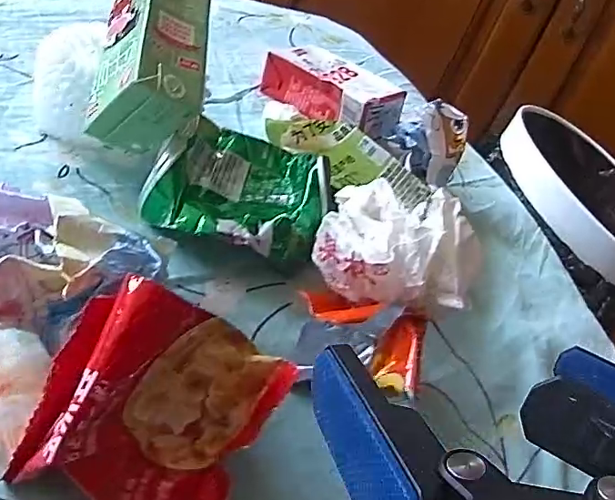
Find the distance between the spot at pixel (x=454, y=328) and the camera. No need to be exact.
0.28 metres or so.
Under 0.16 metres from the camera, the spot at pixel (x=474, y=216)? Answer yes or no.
No.
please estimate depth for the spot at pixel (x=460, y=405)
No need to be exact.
It's about 0.25 metres away.
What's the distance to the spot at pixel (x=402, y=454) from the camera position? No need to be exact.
About 0.09 metres.
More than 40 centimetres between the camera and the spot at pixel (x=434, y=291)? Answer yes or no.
No.
